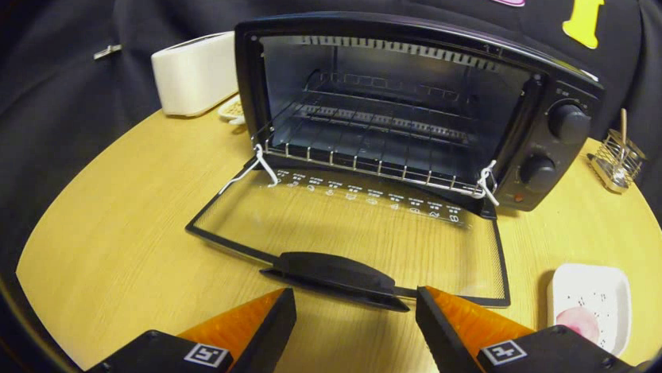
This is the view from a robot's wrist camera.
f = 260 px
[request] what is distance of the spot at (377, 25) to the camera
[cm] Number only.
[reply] 15
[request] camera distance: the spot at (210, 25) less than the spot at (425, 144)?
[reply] nope
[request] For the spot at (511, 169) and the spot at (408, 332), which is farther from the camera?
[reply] spot at (511, 169)
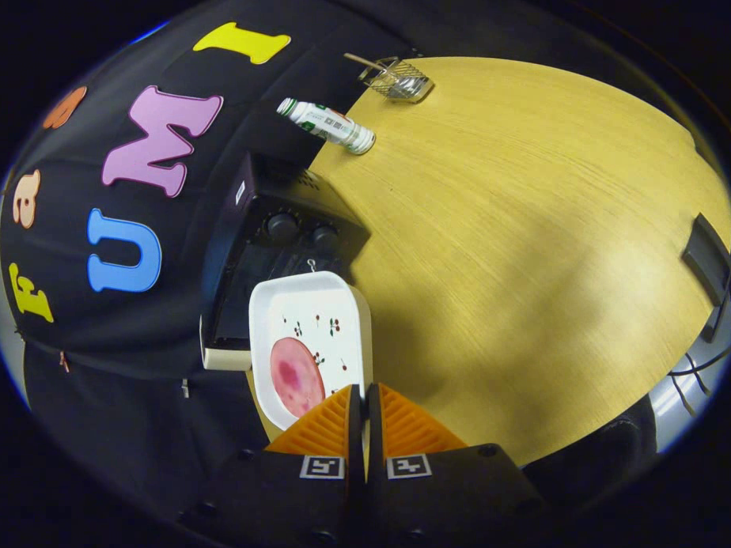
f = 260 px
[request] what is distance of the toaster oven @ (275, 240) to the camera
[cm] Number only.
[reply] 29
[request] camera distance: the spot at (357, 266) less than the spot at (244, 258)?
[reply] nope
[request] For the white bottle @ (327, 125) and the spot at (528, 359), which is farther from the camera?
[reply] white bottle @ (327, 125)
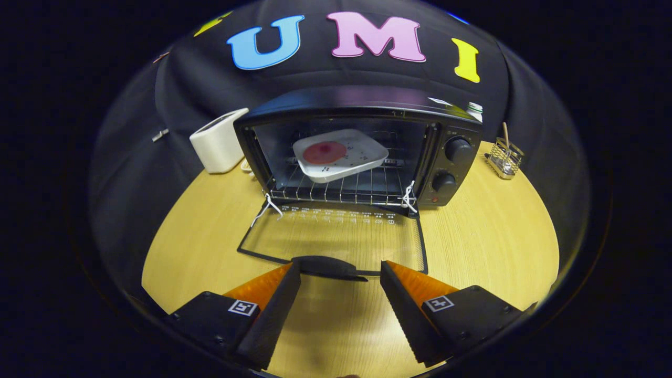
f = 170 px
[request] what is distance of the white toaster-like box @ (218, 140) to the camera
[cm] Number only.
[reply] 34
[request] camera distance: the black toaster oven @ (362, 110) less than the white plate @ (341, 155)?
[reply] yep
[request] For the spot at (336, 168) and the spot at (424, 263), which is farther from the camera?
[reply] spot at (336, 168)
